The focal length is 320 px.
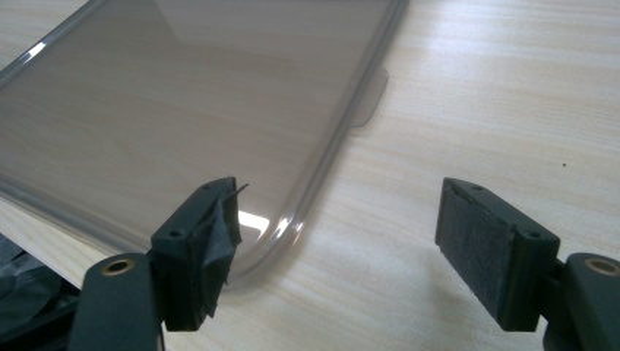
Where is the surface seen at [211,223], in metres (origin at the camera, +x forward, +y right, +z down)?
(0.078, -0.024, 0.012)

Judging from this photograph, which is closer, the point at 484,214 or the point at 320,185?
the point at 484,214

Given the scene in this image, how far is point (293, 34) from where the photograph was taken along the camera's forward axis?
0.226 m

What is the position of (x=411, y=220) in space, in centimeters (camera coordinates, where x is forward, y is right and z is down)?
(14.1, 4.6, 1.9)

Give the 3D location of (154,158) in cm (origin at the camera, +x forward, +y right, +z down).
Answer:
(18.8, -9.2, -1.1)

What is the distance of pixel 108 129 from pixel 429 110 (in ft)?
0.668

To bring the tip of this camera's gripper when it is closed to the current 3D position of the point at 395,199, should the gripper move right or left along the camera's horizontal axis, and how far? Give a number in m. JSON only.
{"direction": "right", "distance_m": 0.031}

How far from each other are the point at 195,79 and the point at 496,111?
0.188m

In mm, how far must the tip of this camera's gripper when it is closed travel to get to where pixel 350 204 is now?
39

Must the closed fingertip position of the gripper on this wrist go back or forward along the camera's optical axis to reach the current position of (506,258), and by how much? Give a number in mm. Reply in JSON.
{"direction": "back", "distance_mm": 43}

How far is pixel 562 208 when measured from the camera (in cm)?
13.0

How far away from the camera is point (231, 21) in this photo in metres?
0.251

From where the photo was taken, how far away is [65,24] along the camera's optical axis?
1.058ft

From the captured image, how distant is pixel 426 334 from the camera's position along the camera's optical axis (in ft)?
0.384

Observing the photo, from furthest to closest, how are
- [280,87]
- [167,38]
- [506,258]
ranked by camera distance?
[167,38], [280,87], [506,258]

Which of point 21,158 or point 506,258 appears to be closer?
point 506,258

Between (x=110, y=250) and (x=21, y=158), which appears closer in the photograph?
(x=110, y=250)

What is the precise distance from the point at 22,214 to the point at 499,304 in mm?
244

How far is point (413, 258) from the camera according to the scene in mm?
132

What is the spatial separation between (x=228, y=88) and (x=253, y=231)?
0.342 feet

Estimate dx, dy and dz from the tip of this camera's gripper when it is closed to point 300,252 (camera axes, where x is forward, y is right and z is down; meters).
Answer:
(0.030, -0.013, 0.026)

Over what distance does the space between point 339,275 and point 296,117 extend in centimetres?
9.2

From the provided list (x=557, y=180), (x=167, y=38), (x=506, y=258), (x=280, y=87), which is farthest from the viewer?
(x=167, y=38)

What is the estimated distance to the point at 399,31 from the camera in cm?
20.6

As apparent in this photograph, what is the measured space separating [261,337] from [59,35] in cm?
35.6

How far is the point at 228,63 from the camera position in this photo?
222 mm

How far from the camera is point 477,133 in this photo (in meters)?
0.154
